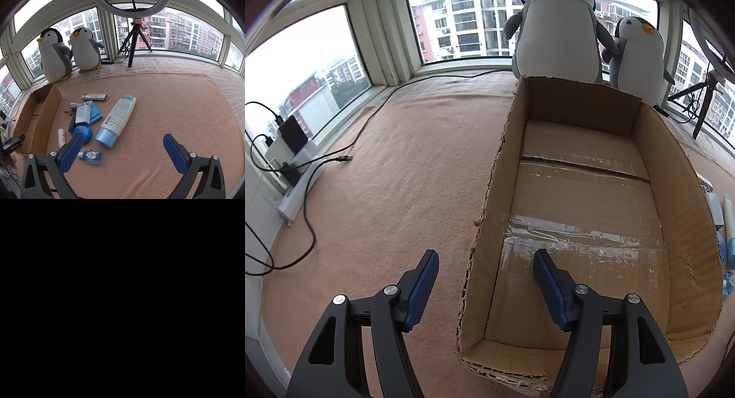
Query: Say the depth of pixel <432, 101>. No need to be exact.
Result: approx. 29 centimeters
Query: am i right that pixel <434, 319> is further from camera than pixel <423, 303>
(Y/N)
Result: Y
Query: Given pixel <426, 265> and pixel <458, 277>, return the one closer to the camera.
Result: pixel <426, 265>
Query: How far away from the viewer does pixel <585, 57> sit? No need to be exact.
Result: approx. 22 centimeters
